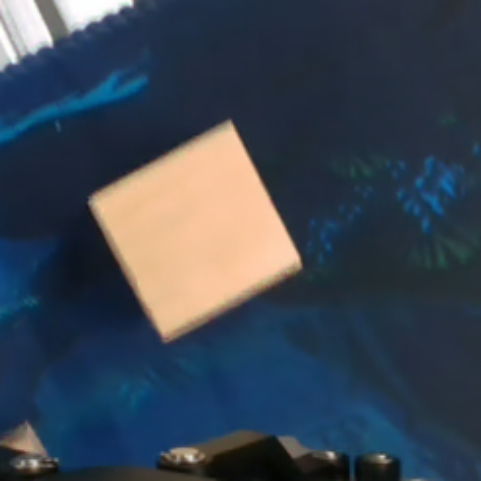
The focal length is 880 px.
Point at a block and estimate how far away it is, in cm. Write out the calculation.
Location: (187, 216)
Opposite edges: (157, 161), (236, 304)
Apparent size = √((236 - 157)² + (304 - 161)²) = 163 px
True size ≈ 6.2 cm
Distance = focal length × true size / apparent size = 880 × 6.2 / 163 = 33.5 cm
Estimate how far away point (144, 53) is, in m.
0.40
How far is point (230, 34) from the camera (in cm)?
39.7
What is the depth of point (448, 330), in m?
0.41
